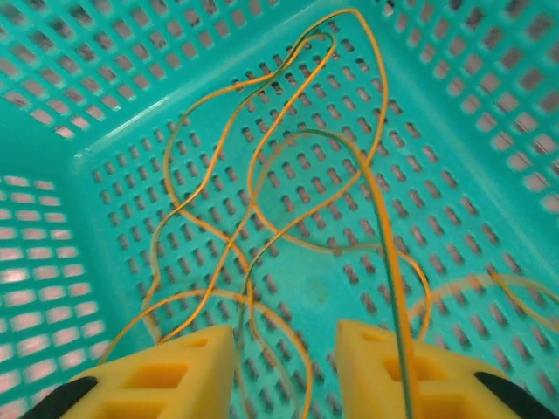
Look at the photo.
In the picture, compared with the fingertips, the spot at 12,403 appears lower.
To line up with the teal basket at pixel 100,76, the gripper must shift left.
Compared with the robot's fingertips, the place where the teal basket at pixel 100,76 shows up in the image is higher.
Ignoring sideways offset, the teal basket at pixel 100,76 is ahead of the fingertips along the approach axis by 0.118 m.
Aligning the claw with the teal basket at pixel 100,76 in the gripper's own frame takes 0.094 m left and 0.060 m up.
